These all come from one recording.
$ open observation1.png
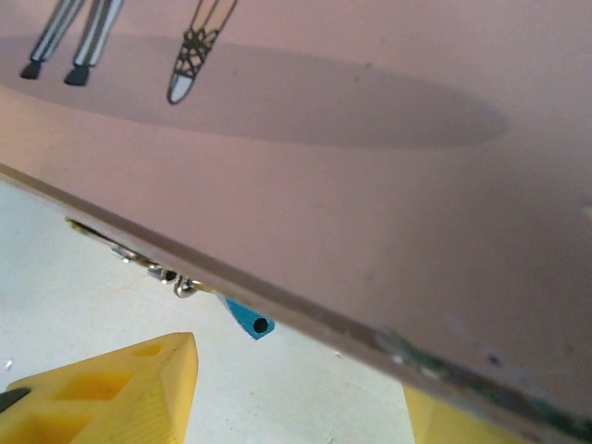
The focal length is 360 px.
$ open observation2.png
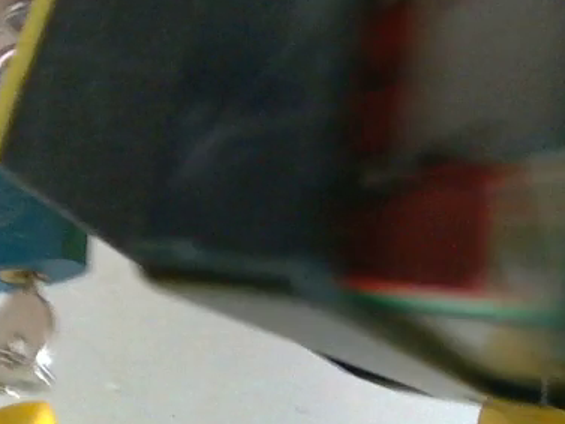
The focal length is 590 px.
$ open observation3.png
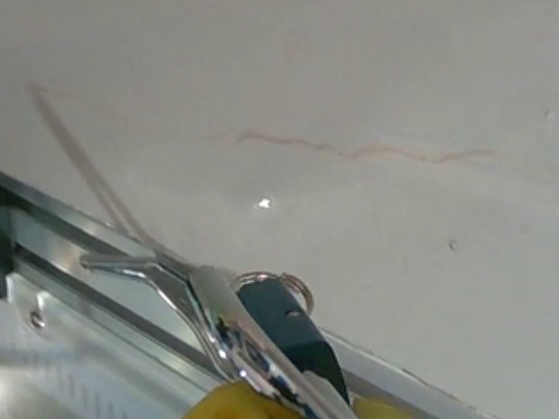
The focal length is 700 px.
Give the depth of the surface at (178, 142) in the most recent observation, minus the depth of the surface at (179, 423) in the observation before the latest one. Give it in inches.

5.4

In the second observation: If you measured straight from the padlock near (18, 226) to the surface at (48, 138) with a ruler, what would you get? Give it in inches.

1.1

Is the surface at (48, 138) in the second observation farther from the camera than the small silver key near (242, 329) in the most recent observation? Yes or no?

no

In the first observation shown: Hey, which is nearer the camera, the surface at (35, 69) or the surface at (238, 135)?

surface at (238, 135)

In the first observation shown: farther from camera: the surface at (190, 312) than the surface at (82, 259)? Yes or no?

no

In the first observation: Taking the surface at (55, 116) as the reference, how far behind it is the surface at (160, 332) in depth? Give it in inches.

3.4

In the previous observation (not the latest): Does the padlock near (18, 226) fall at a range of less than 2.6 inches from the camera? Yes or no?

no

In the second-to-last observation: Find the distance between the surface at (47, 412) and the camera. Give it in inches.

3.5

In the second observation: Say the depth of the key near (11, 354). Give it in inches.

3.6

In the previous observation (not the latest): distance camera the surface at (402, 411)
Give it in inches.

6.4

